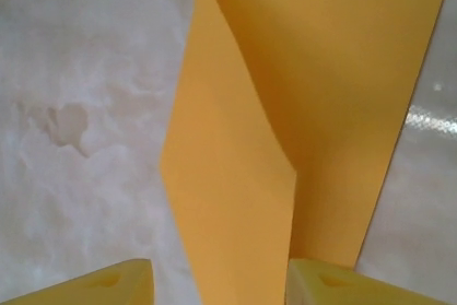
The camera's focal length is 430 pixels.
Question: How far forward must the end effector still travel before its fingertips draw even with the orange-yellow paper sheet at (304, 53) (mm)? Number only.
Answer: 75

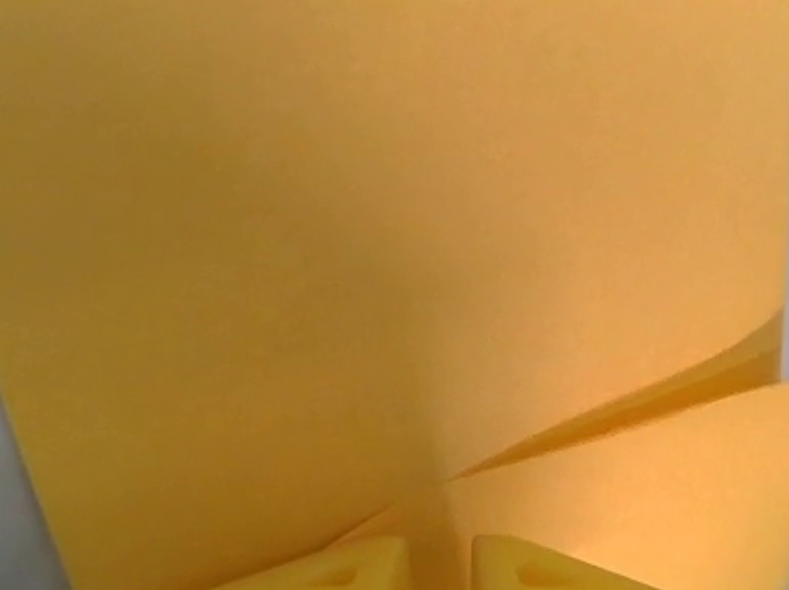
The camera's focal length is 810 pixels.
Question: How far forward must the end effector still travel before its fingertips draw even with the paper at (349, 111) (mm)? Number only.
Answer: 7

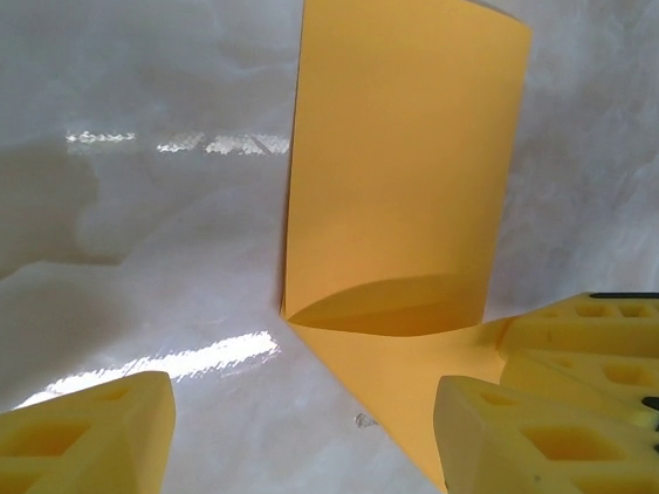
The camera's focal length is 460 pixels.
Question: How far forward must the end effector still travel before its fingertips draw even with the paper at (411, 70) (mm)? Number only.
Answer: 76

